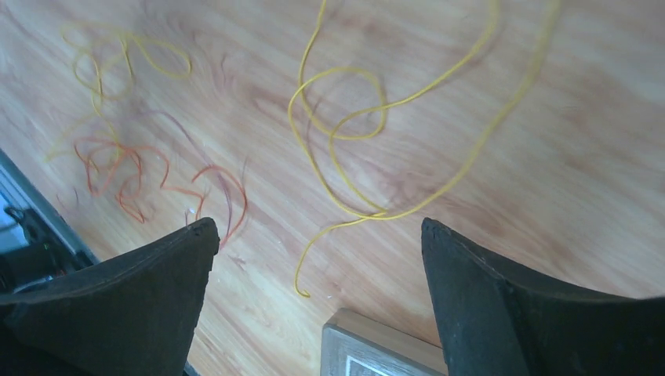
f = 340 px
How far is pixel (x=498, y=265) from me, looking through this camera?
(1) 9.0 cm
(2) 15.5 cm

(1)

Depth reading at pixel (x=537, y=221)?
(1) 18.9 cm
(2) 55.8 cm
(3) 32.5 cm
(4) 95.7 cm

(1)

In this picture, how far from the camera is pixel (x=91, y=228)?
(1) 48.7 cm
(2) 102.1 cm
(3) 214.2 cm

(1)

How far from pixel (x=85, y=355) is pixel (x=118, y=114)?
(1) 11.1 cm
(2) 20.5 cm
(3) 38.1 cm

(3)

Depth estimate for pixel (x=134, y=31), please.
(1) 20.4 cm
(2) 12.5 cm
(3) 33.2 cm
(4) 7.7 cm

(3)

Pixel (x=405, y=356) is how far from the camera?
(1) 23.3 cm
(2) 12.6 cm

(1)

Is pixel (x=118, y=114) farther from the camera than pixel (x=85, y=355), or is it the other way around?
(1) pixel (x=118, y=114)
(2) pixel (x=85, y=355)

(1)

